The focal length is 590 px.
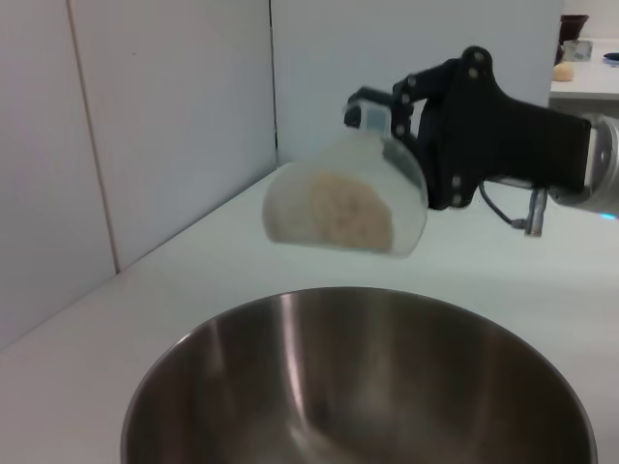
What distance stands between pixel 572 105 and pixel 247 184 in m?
1.106

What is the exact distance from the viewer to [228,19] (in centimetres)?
72.7

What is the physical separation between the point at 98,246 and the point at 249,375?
0.271 metres

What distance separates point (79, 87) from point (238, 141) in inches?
11.69

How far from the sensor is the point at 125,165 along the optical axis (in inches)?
23.19

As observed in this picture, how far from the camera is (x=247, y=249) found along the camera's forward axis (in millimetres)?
646

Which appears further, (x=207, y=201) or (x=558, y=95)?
(x=558, y=95)

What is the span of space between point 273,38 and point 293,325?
0.577 meters

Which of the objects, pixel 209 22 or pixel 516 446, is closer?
pixel 516 446

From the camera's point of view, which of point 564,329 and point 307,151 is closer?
point 564,329

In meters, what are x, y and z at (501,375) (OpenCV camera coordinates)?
(0.112, 0.080, 0.334)

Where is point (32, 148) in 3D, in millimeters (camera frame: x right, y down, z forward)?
(-219, -70, 482)

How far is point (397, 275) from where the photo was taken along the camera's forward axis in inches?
22.85

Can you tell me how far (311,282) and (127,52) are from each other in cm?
28.3

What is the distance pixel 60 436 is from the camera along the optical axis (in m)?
0.401

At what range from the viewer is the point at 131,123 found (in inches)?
23.11

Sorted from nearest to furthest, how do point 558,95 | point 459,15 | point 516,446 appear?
point 516,446
point 459,15
point 558,95

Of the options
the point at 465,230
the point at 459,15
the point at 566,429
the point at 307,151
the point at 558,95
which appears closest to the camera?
the point at 566,429

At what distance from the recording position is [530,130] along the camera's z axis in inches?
13.52

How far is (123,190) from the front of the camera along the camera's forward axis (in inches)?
23.31

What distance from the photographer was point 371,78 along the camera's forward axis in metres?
0.840

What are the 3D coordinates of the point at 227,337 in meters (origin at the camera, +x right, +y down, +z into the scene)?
(-0.046, 0.064, 0.364)

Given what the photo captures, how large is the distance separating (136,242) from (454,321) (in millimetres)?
379
